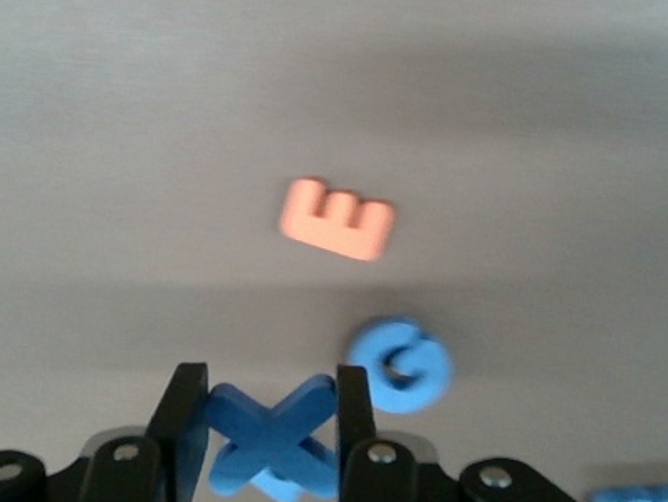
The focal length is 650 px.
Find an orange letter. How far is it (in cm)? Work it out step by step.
Location: (348, 227)
Edge pixels: (286, 204), (387, 236)
Size in pixels = sqrt((387 - 286)^2 + (236 - 204)^2) = 106 px
Real size: about 3.5 cm
Depth = focal length * real size / size in pixels = 650 * 3.5 / 106 = 21.5 cm
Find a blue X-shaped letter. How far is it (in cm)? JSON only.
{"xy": [269, 452], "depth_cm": 15.4}
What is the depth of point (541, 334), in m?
0.224
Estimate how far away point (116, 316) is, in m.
0.231
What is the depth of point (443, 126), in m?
0.213
